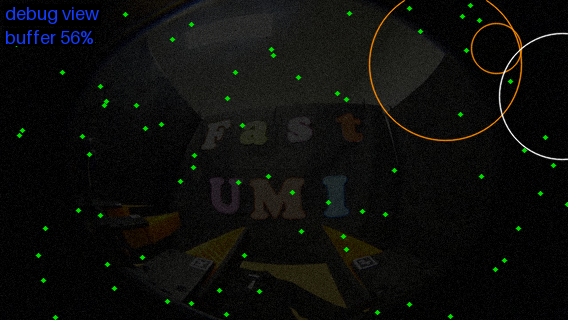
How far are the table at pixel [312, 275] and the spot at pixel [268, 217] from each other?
49.2 centimetres
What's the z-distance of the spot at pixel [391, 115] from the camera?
89.1 centimetres
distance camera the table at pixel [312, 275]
57.6 centimetres
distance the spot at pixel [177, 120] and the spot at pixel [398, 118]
186.5 centimetres
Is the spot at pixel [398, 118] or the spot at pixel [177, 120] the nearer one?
the spot at pixel [398, 118]
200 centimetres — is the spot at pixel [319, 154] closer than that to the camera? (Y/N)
Y
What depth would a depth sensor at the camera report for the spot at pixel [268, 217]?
88.2 centimetres
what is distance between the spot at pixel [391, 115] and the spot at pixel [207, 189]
168.8 centimetres
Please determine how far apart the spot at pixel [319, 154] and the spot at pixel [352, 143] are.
25.6 centimetres
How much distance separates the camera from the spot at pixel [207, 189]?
101.0 centimetres
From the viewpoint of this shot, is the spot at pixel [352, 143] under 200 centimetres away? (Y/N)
Y
